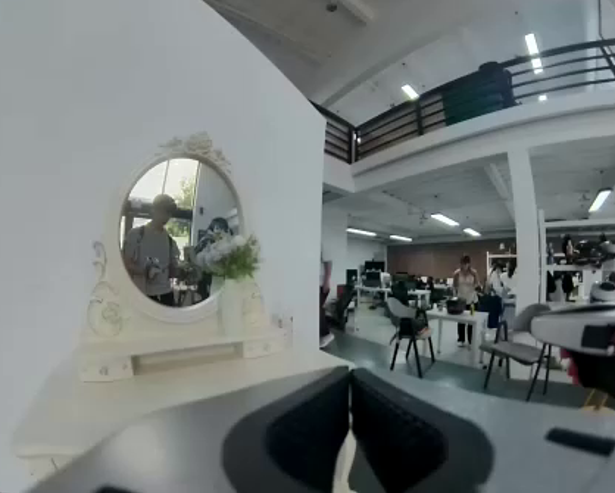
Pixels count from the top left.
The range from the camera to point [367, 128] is 3.369 m.
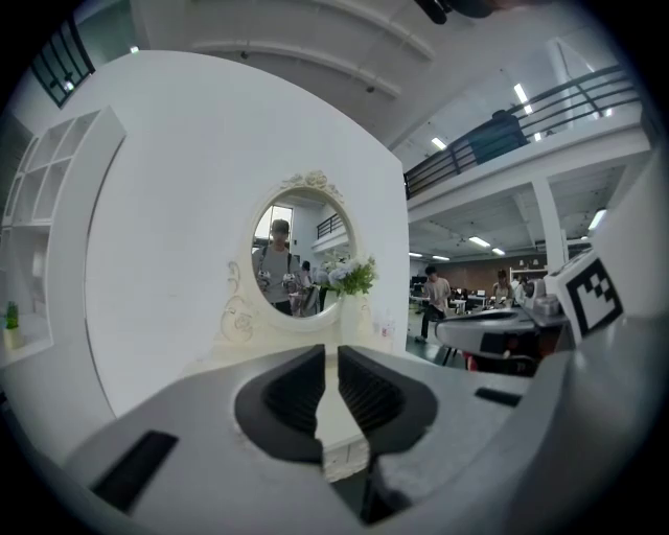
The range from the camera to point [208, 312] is 0.462 m.
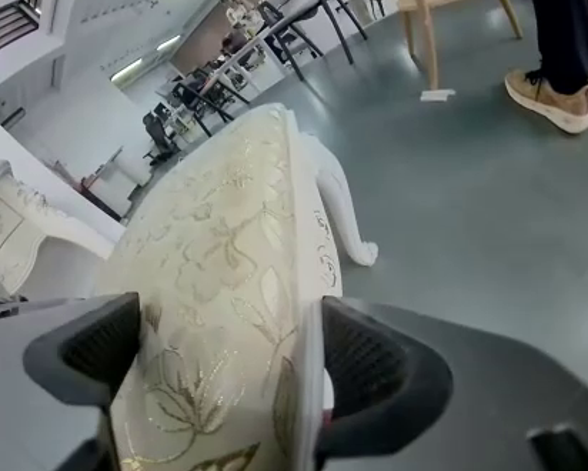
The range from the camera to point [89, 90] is 2.065 m.
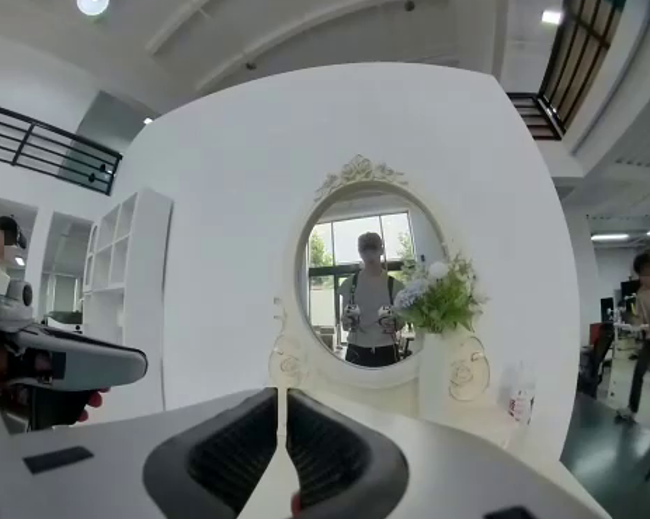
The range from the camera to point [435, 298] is 0.446 m.
